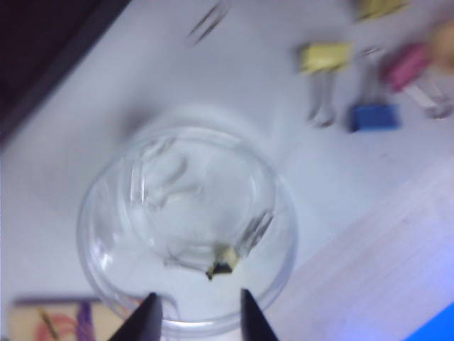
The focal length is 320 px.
end effector tip to the pink clip at 412,63 distance	6.9 in
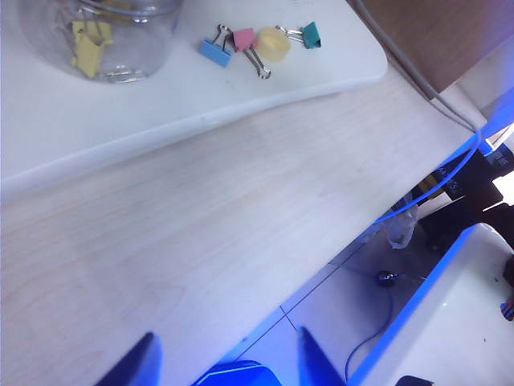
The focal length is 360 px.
end effector tip to the pink clip at 243,36 distance	11.6 in
